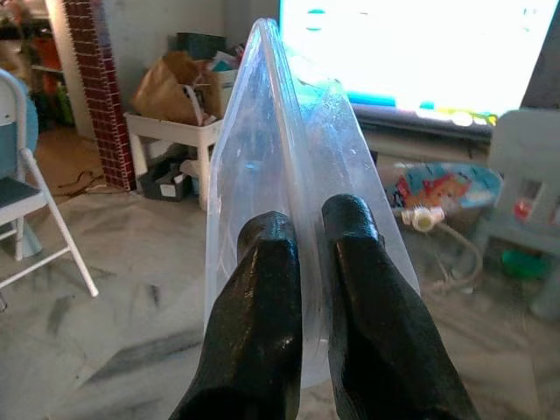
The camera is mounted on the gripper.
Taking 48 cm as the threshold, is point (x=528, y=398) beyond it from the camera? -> Yes
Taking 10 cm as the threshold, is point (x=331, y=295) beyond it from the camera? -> No
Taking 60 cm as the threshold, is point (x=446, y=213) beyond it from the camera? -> Yes
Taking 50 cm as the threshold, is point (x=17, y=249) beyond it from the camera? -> Yes
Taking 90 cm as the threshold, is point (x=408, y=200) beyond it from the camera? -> Yes
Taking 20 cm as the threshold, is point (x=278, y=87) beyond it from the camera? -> No
